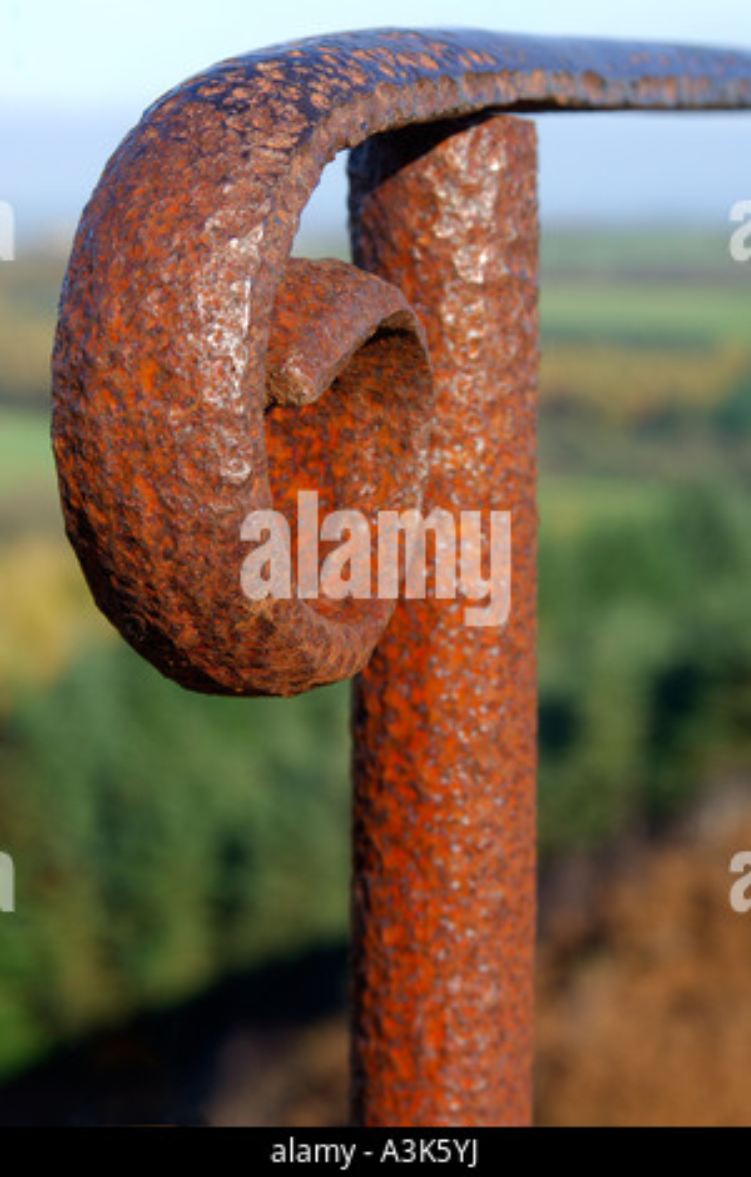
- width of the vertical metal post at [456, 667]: 0.024 m
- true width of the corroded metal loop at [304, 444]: 0.057 m
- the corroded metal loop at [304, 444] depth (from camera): 0.351 m
